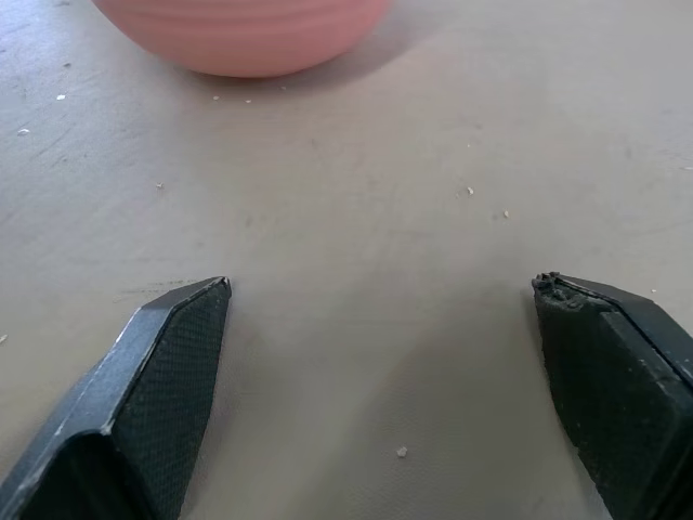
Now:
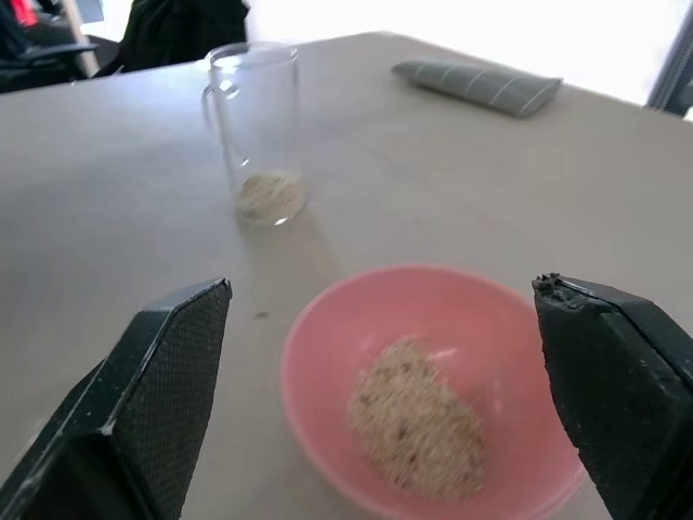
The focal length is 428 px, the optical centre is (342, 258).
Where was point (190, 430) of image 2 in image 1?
on the gripper
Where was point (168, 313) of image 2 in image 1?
on the gripper
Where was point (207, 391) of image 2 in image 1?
on the gripper
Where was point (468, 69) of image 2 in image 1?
out of view
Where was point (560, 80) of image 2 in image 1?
out of view
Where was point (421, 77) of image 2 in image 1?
out of view
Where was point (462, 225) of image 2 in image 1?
out of view
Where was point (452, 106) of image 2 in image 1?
out of view
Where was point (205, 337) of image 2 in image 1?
on the gripper
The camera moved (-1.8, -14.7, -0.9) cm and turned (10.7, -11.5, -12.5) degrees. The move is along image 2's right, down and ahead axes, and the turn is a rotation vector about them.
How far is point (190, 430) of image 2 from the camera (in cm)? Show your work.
Same point in image 1: it moves with the camera, so can't triangulate
Depth by eye ≈ 7.5 cm
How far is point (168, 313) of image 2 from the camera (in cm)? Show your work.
Same point in image 1: it moves with the camera, so can't triangulate
Depth by eye ≈ 7.4 cm
